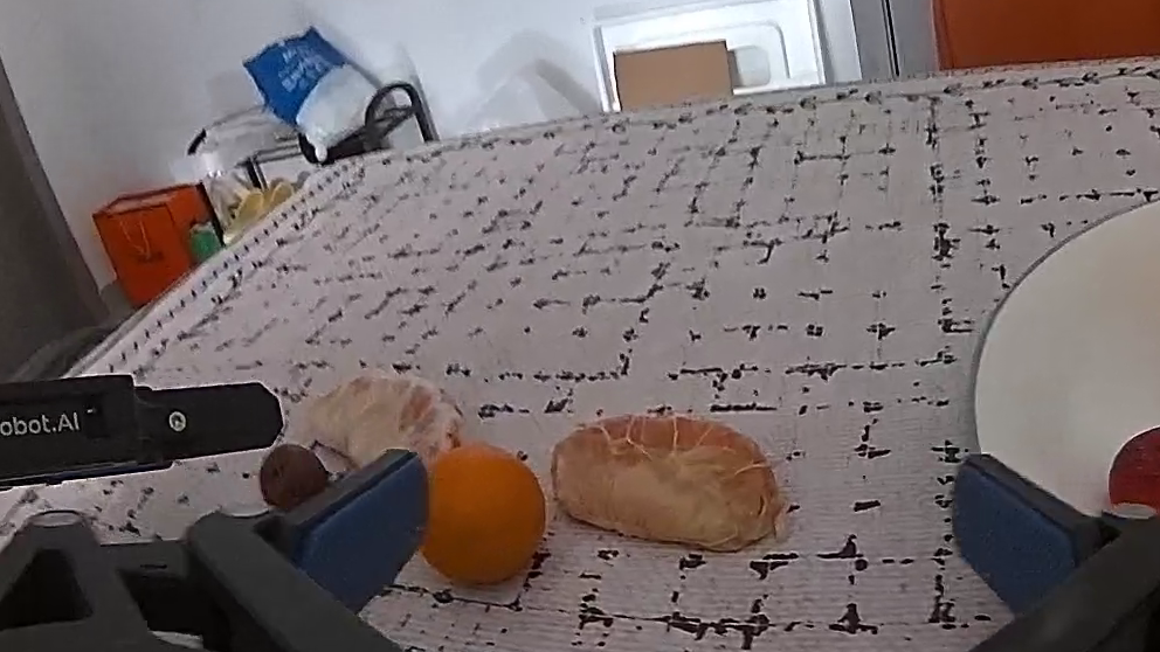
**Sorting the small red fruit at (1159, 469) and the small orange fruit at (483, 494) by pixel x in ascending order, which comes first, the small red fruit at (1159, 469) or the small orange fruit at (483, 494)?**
the small orange fruit

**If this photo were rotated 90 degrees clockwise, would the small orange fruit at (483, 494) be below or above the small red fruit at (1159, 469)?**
above

